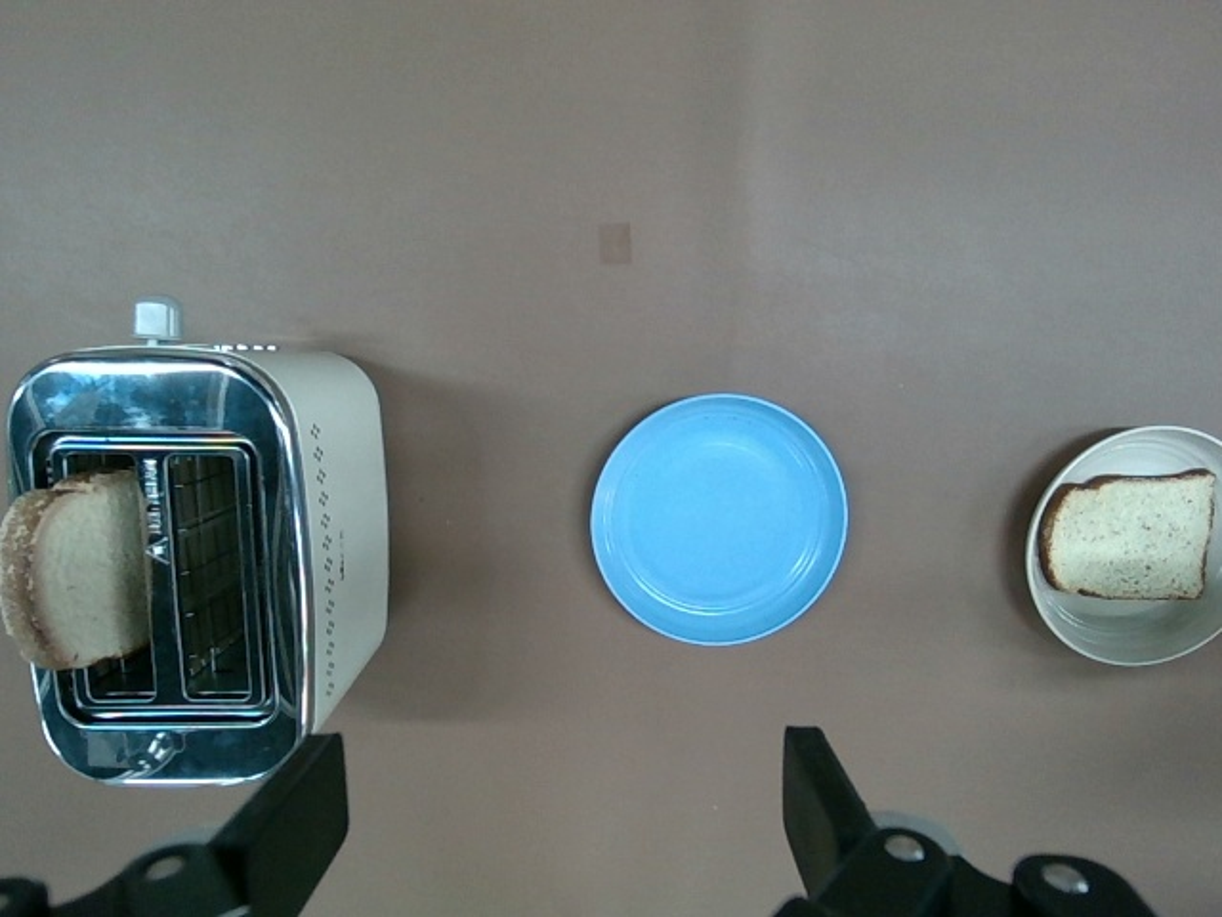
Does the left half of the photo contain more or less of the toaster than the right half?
More
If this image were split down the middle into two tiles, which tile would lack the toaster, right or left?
Right
